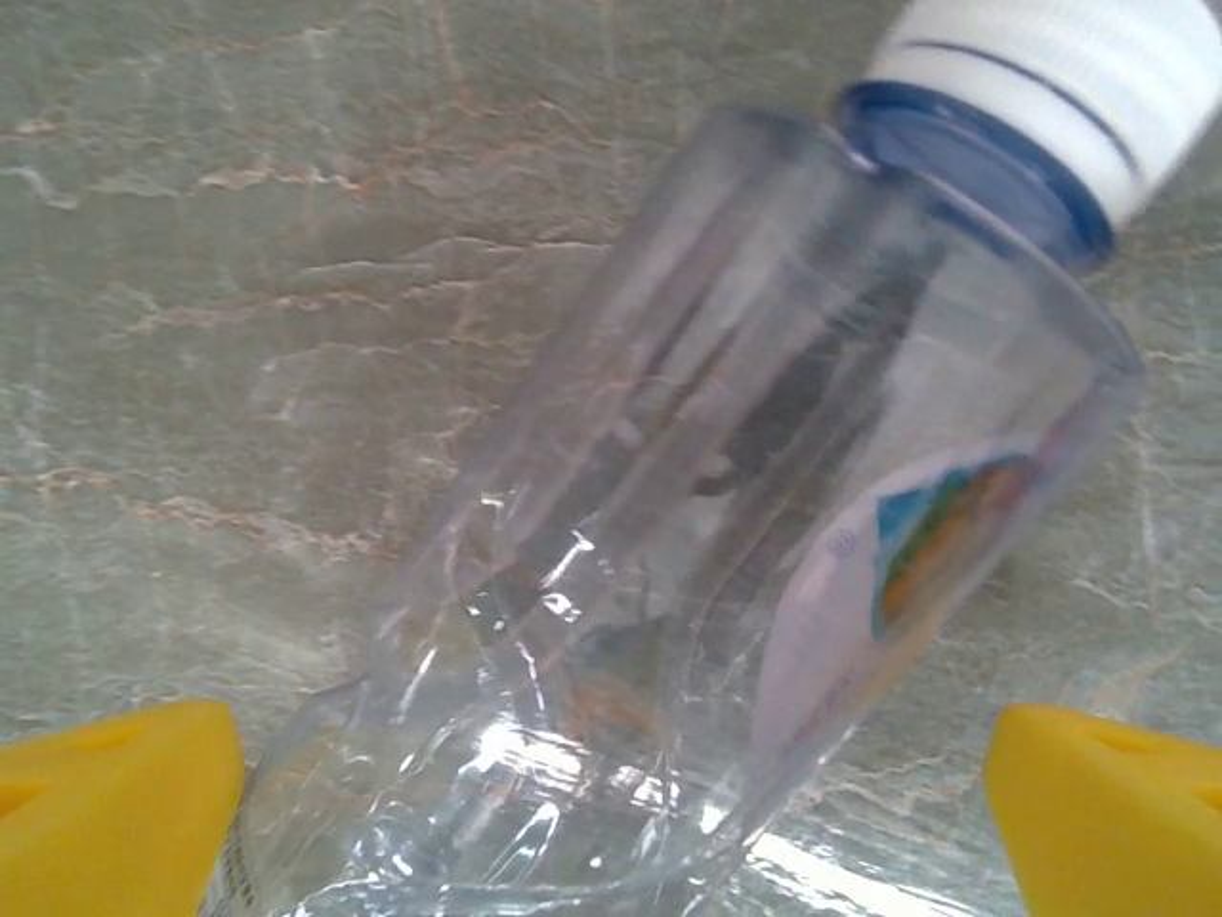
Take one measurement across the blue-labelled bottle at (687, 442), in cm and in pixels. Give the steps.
Real size ≈ 7.4 cm
Edge pixels: (547, 346), (942, 618)
Apparent size = √((942 - 547)² + (618 - 346)²) = 480 px
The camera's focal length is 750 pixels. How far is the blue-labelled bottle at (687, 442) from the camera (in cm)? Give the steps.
Distance = focal length × real size / apparent size = 750 × 7.4 / 480 = 11.6 cm
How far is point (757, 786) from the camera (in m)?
0.121
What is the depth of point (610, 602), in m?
0.119
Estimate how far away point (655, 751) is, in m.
0.120
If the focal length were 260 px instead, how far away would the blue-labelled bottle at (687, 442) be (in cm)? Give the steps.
Distance = focal length × real size / apparent size = 260 × 7.4 / 480 = 4.0 cm
